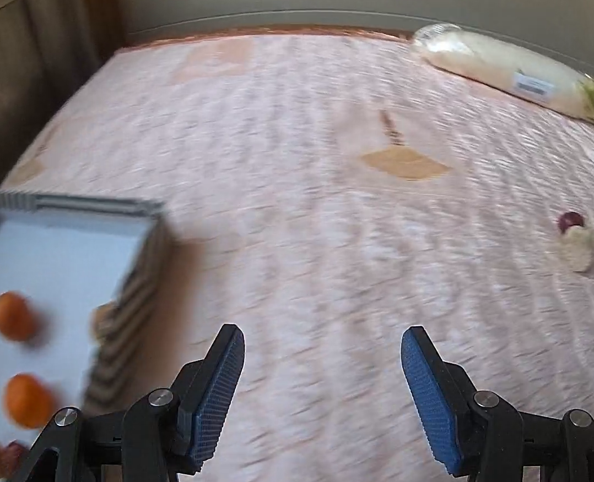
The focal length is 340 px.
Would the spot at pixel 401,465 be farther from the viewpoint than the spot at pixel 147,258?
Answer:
no
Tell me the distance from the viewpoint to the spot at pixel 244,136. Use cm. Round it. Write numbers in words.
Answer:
twenty-eight centimetres
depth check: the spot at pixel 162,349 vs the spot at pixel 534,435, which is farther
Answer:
the spot at pixel 162,349
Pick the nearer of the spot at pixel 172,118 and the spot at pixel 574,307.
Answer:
the spot at pixel 574,307
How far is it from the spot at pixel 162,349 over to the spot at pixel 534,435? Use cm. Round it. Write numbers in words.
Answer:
seventeen centimetres
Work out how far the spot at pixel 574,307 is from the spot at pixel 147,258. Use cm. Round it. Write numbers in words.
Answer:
twenty-seven centimetres
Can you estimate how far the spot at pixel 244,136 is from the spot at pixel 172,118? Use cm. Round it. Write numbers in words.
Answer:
nine centimetres
